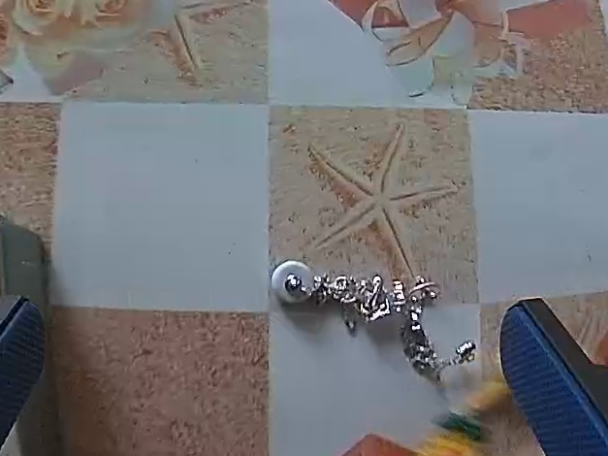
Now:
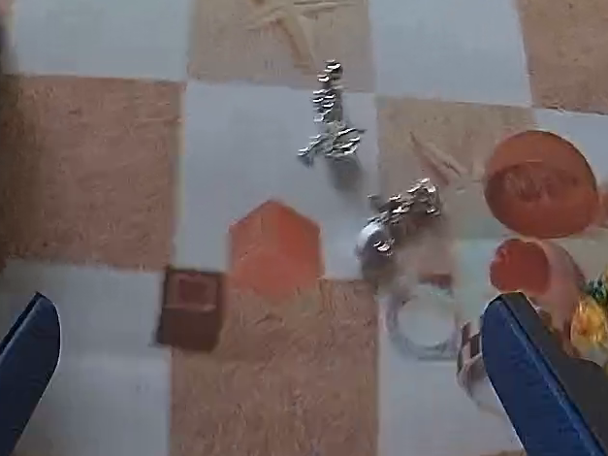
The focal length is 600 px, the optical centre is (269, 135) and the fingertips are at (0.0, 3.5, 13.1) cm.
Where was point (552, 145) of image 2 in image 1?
out of view
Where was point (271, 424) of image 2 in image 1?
out of view
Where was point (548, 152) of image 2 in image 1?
out of view
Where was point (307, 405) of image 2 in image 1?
out of view
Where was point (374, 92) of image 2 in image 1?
[479, 301]
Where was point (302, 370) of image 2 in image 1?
out of view
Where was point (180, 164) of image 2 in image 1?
[269, 407]
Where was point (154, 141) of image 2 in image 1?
[240, 383]
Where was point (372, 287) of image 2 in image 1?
out of view
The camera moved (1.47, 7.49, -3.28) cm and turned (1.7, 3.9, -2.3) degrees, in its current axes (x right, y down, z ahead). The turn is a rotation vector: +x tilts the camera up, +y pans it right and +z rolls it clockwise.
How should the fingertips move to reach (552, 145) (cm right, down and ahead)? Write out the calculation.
Same point in image 1: out of view, so can't triangulate
Depth by eye ≈ 21.5 cm
Right of the camera ≈ 11.0 cm
Down from the camera ≈ 0.4 cm
From the fingertips = (right, down, depth) - fingertips = (11.0, 0.4, 21.5) - (0.0, 3.5, 13.1) = (11.0, -3.1, 8.4) cm
Between the fingers? no
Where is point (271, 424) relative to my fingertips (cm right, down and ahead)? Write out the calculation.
Same point in image 1: out of view, so can't triangulate
Depth by eye ≈ 17.1 cm
Right of the camera ≈ 0.0 cm
Down from the camera ≈ 9.0 cm
From the fingertips = (right, down, depth) - fingertips = (0.0, 9.0, 17.1) - (0.0, 3.5, 13.1) = (0.0, 5.5, 4.0) cm
Between the fingers? no
